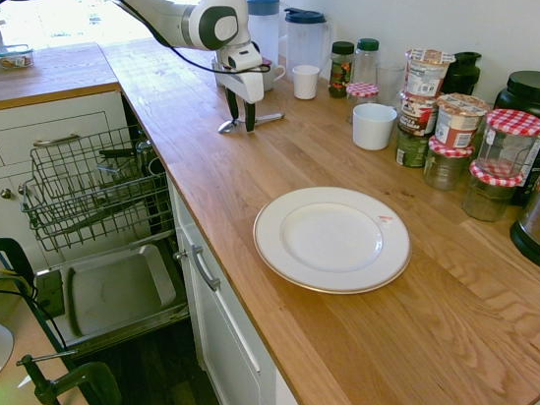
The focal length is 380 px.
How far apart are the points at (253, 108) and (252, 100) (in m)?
0.061
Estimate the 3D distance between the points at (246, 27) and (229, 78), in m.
0.134
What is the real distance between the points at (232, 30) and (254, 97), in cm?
15.1
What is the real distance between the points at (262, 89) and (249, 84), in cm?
3.6
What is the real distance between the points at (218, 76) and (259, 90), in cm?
18.3
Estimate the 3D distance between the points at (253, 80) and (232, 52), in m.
0.078
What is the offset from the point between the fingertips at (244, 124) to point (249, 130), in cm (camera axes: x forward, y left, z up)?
-4.2, -1.5, -2.0
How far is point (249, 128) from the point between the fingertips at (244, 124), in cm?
5.1
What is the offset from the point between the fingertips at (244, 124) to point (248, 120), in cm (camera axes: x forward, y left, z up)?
-6.4, -1.4, 0.2
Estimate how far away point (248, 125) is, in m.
0.951
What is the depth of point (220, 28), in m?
0.762
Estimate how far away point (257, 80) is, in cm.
85.2
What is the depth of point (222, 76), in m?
0.969
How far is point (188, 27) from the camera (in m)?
0.754
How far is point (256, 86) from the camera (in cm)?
85.6
